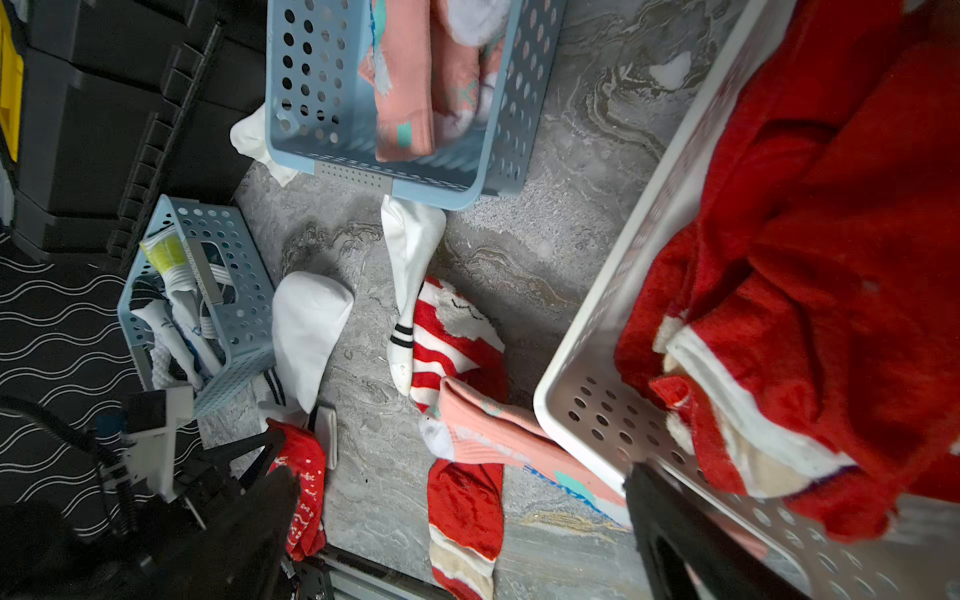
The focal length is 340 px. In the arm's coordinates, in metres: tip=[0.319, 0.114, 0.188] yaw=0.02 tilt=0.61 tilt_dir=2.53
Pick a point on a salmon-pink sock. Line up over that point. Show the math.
Salmon-pink sock: pixel (475, 430)
Spot straight below the gripper: (556, 376)
Error right in the image ~ -0.055 m
Error up in the image ~ -0.048 m
Image right, in the arm's axes = (cos(yaw), sin(yaw)) = (cos(0.02), sin(0.02)) = (1.000, 0.020)
Image up, in the arm's axes = (-sin(yaw), cos(yaw)) = (-0.020, 1.000)
Move = error right * image right + error up * image up = -0.055 * (1.000, 0.020) + (-0.048) * (-0.020, 1.000) = (-0.054, -0.049) m
New position = tip + move = (0.319, 0.114) + (-0.054, -0.049) = (0.265, 0.065) m
Length of the move = sqrt((-0.054)**2 + (-0.049)**2) = 0.073 m
Lined up to begin with (within 0.02 m)? 0.073 >= 0.02, so no
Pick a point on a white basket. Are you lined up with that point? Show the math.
White basket: pixel (595, 413)
Spot straight below the gripper: (556, 376)
Error right in the image ~ 0.016 m
Error up in the image ~ -0.028 m
Image right, in the arm's axes = (cos(yaw), sin(yaw)) = (cos(0.02), sin(0.02)) = (1.000, 0.020)
Image up, in the arm's axes = (-sin(yaw), cos(yaw)) = (-0.020, 1.000)
Move = error right * image right + error up * image up = 0.016 * (1.000, 0.020) + (-0.028) * (-0.020, 1.000) = (0.017, -0.028) m
New position = tip + move = (0.319, 0.114) + (0.017, -0.028) = (0.336, 0.086) m
Length of the move = sqrt(0.017**2 + (-0.028)**2) = 0.033 m
Lined up (within 0.02 m)? 0.033 >= 0.02, so no
